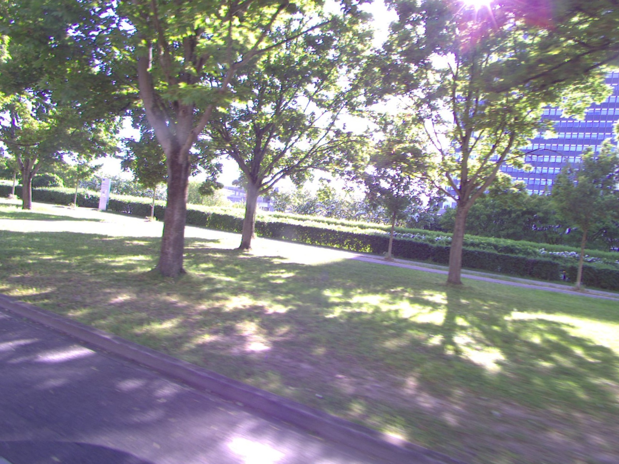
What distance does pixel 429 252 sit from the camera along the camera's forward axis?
25.9 metres

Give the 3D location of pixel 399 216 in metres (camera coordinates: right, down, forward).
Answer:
(5.57, -0.89, 23.16)

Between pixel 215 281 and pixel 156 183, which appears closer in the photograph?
pixel 215 281

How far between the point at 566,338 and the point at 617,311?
7268 millimetres

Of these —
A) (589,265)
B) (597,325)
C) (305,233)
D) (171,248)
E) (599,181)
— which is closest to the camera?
(171,248)

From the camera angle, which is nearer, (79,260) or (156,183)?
(79,260)

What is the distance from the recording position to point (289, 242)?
1163 inches

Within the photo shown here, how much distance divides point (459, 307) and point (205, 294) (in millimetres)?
6231

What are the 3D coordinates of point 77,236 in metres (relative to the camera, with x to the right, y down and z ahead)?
(-9.40, 0.17, 16.20)

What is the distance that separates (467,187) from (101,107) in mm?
12117

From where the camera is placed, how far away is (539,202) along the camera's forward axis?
3509 cm

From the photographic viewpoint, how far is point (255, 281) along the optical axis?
9932 mm

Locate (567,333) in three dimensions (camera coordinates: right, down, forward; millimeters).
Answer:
(5482, 2084, 7724)

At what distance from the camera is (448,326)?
7.10 m

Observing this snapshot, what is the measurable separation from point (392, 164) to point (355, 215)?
36662 millimetres

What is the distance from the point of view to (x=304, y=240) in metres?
31.5

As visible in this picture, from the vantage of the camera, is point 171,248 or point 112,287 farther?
point 171,248

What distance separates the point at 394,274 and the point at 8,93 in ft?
45.1

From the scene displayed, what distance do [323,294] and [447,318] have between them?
2.88 m

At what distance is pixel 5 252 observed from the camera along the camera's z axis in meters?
9.46

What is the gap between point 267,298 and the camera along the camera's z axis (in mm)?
7575

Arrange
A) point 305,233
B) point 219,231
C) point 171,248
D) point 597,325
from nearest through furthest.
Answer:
point 171,248 < point 597,325 < point 305,233 < point 219,231

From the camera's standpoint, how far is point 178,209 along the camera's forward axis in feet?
27.6
